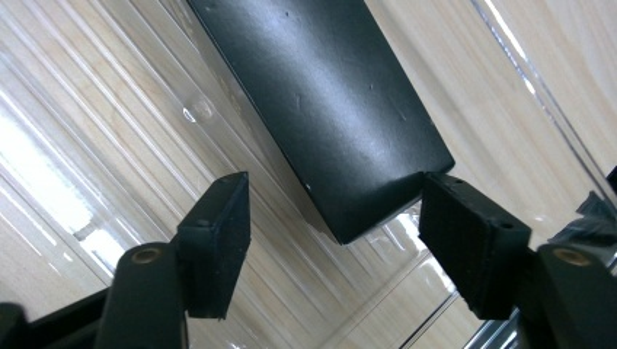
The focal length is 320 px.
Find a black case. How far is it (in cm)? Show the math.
Location: (307, 54)
Edges: (265, 123), (389, 46)
Apparent span = √((389 - 265)² + (123 - 46)²) = 146 px
Physical span ≈ 4.9 cm
Distance from the camera = focal length × physical span / apparent span = 320 × 4.9 / 146 = 10.7 cm
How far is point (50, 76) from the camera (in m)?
0.130
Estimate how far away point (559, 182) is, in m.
0.190
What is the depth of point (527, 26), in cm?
18.6
